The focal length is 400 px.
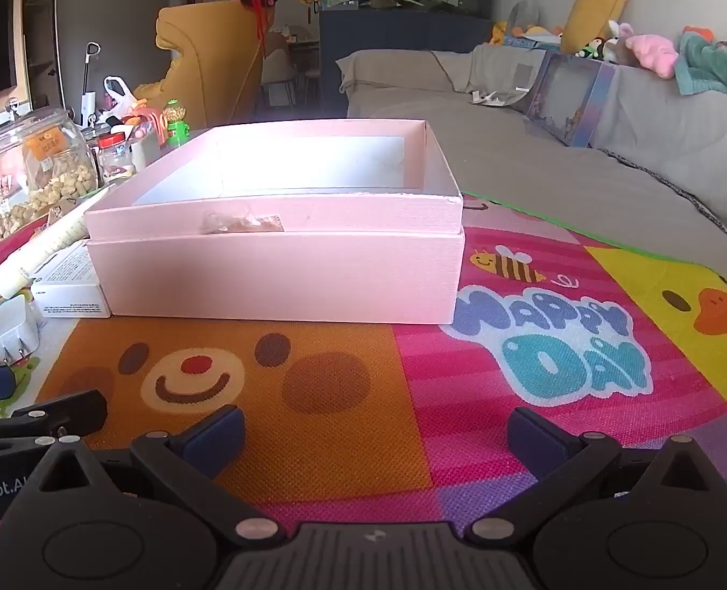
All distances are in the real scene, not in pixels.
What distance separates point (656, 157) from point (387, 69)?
1.423 metres

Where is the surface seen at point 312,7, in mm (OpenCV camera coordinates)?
(-692, -3779, 4244)

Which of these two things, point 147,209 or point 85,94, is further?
point 85,94

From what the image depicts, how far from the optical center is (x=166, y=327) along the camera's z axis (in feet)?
0.668

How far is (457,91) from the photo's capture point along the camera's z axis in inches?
69.66

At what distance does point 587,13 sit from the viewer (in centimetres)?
95.7

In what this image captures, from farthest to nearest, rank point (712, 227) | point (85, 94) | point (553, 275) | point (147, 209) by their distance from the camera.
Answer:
1. point (85, 94)
2. point (712, 227)
3. point (553, 275)
4. point (147, 209)

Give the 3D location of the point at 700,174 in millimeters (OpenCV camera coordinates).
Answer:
(705, -268, 592)

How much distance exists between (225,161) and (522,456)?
33.2 cm

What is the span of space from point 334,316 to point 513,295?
10.8cm

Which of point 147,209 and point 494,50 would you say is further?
point 494,50

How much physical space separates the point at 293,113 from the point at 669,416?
11.911ft

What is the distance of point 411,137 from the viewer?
33.1cm

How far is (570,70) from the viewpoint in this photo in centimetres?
97.6

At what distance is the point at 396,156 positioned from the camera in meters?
0.342

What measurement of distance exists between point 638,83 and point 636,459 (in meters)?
1.098

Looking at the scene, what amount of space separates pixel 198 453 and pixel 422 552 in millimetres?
64

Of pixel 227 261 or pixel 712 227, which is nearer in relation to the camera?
pixel 227 261

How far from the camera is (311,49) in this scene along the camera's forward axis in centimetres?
345.4

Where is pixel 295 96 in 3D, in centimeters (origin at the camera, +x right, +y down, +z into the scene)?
(-66.8, -194.6, 354.9)

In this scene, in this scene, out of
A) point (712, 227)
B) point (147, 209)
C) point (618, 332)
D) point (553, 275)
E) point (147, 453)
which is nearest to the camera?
point (147, 453)

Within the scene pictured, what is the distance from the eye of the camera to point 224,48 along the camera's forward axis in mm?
1574

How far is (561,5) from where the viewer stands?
1.228m
